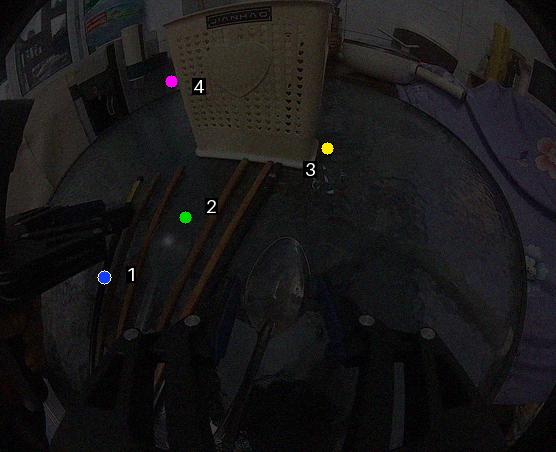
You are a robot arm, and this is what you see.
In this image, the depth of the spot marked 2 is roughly 167 millimetres.
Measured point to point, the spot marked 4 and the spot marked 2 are 944 millimetres apart.
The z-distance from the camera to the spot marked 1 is 122 millimetres.
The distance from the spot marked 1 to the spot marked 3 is 255 millimetres.
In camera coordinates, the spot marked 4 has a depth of 724 millimetres.
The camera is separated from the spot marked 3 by 230 millimetres.
